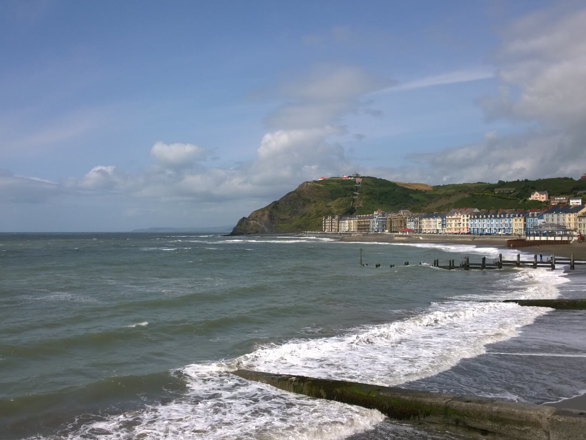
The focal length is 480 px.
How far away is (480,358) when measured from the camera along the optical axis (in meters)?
11.3

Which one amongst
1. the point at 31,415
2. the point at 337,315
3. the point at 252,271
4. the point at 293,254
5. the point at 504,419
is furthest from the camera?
the point at 293,254

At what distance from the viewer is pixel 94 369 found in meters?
11.1

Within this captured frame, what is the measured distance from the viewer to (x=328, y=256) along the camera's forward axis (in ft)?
192

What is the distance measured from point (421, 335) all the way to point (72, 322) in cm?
1147

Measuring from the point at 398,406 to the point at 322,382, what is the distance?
1.64 meters

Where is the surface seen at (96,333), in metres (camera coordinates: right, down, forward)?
(-5.85, 3.38, 14.59)

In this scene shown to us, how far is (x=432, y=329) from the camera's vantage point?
14937 mm

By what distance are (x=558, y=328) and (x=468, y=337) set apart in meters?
3.30

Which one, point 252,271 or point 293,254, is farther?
point 293,254

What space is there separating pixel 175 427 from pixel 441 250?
68745 millimetres

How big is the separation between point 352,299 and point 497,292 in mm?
7917

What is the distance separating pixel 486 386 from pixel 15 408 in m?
8.67

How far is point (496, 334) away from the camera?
44.9ft

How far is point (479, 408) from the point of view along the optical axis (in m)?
6.91

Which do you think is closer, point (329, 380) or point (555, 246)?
point (329, 380)

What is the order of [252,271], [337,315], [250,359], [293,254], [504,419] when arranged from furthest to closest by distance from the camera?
[293,254]
[252,271]
[337,315]
[250,359]
[504,419]

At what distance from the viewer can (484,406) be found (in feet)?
22.6

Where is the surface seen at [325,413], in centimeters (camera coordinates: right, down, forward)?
(54, 317, 789)

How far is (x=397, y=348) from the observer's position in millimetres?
12526

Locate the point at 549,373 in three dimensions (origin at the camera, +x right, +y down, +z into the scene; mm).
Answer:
(5298, 3173, 9849)

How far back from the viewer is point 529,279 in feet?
100

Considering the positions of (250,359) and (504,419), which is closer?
(504,419)
